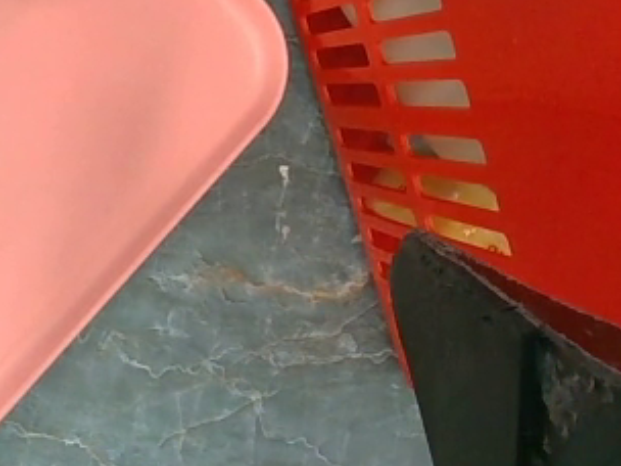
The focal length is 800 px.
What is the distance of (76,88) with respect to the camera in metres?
0.29

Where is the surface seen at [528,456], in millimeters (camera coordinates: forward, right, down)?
(103, 25, 26)

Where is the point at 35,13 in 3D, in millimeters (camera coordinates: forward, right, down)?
(277, -100, -80)

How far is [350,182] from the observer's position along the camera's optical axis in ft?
1.09

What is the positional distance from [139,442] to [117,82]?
0.14m

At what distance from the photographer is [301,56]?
332 millimetres

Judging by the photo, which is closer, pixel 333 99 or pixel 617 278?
pixel 617 278

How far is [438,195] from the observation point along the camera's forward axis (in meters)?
0.28

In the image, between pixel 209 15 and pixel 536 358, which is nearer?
pixel 536 358

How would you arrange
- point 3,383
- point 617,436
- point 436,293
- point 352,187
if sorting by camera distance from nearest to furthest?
point 617,436 < point 436,293 < point 3,383 < point 352,187

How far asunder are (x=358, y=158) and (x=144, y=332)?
0.353ft

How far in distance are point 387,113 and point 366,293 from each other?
104 mm

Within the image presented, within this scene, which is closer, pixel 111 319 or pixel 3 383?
pixel 3 383

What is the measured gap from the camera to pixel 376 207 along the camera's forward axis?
324mm

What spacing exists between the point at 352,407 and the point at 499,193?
0.15m

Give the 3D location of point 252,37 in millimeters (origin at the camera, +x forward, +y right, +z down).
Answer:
(320, -23, -79)

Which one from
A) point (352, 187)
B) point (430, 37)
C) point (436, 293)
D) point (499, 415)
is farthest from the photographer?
point (352, 187)

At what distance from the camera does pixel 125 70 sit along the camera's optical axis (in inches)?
11.65

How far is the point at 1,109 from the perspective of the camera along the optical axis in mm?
274

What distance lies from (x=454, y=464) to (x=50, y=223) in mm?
202

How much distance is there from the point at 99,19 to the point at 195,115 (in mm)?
53

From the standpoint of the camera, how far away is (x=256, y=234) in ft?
1.09

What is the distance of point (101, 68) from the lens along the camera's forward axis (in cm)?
29.1
